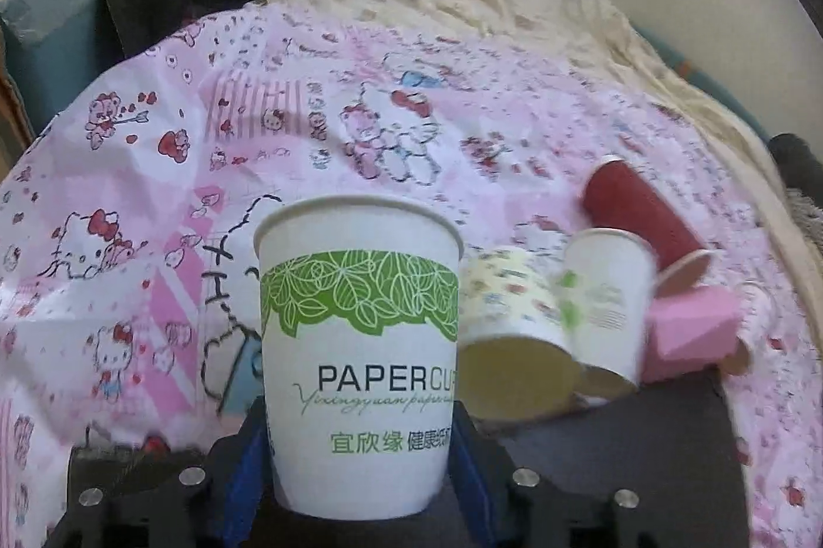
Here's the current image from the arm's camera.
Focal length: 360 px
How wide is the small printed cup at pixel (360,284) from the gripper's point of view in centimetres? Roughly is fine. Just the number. 6
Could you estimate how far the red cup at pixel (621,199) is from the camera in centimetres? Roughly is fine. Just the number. 23
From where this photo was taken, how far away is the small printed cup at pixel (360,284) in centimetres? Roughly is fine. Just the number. 9
